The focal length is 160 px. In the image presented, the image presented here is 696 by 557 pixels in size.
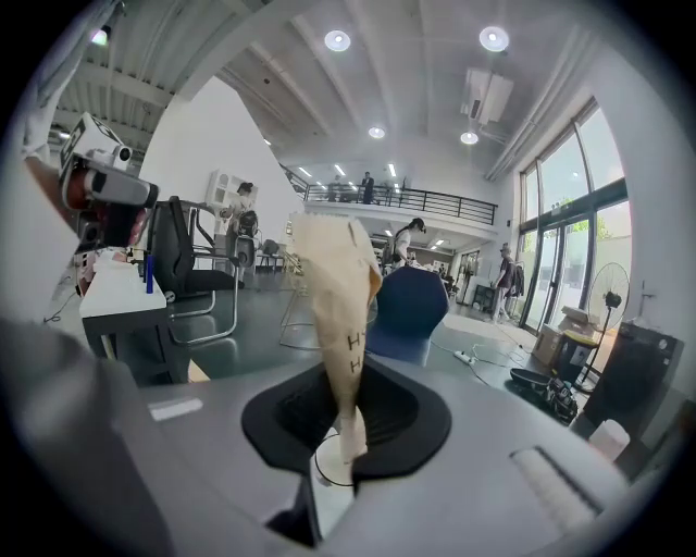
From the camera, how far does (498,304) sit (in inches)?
145.37

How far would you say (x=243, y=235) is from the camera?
1987 millimetres

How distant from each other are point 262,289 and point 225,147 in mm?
2727

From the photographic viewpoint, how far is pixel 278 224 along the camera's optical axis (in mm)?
3997

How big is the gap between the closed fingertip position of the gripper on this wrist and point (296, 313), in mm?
1951

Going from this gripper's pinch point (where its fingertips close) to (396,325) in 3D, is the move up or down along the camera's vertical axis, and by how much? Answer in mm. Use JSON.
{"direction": "down", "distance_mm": 274}

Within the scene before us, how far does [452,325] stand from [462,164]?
5706mm

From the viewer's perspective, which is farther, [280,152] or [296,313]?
[280,152]

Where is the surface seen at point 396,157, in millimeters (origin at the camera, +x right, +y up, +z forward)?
(1610, 4403, 5302)

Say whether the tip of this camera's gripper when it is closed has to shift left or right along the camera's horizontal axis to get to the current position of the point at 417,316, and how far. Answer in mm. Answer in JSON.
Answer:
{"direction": "right", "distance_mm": 392}

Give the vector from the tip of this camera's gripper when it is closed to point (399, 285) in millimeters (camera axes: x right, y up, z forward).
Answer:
(298, -21, 905)

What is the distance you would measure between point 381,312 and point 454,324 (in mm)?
2328

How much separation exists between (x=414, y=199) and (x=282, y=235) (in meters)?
4.65

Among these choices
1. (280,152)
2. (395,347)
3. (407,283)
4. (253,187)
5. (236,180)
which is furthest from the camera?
(280,152)

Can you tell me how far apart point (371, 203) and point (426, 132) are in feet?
11.16

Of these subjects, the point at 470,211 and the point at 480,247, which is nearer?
the point at 470,211

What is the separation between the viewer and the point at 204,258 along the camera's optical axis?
0.82 metres

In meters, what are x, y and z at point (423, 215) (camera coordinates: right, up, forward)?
(2.411, 1.999, 5.219)

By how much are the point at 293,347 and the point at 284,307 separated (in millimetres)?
915

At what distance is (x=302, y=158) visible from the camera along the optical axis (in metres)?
6.29

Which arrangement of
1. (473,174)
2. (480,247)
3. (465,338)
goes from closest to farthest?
(465,338) < (473,174) < (480,247)

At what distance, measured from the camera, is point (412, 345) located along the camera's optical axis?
806 mm

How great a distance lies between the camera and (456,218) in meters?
4.89

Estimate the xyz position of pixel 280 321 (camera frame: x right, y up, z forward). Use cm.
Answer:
(-77.2, -50.0, 159.4)

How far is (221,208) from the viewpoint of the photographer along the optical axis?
236.6cm

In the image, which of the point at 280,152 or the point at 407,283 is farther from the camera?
the point at 280,152

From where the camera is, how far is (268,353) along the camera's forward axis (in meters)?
1.05
